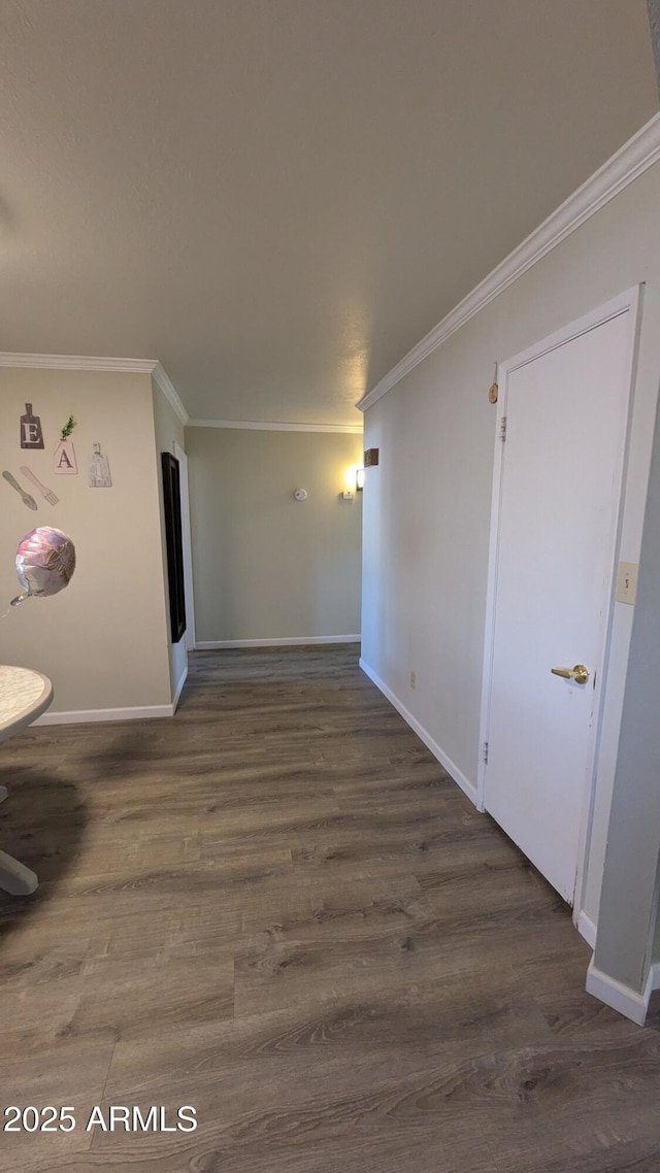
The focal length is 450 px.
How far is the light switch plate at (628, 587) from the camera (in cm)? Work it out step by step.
Edge pixels: (629, 562), (625, 605)
True size ≈ 12.6 cm
Size in the image = √((629 - 625)² + (605 - 562)²) = 43 px
Distance from the camera = focal length · true size / size in the image = 450 · 12.6 / 43 = 131.9 cm
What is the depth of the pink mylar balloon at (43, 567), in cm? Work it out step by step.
Edge pixels: (43, 527), (43, 598)
True size ≈ 30.4 cm
Size in the image = 598 - 527 = 71 px
Distance from the camera = focal length · true size / size in the image = 450 · 30.4 / 71 = 192.7 cm
